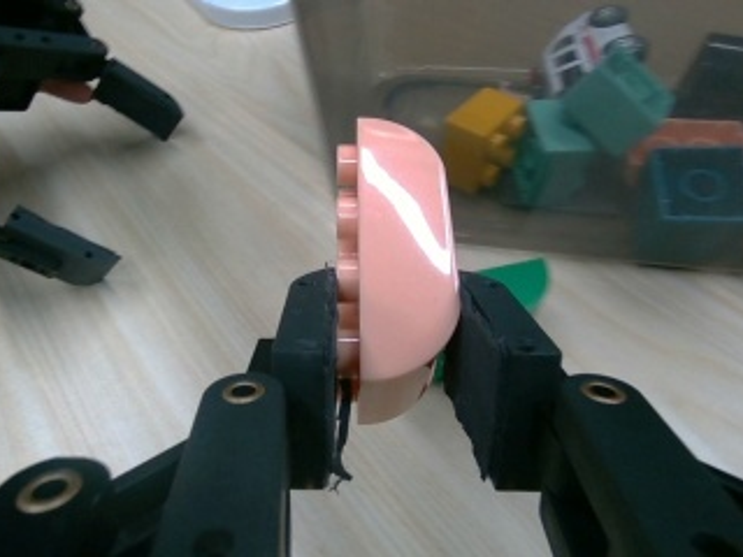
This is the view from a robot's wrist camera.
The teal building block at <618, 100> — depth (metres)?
0.14
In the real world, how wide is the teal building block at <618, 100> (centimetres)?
2
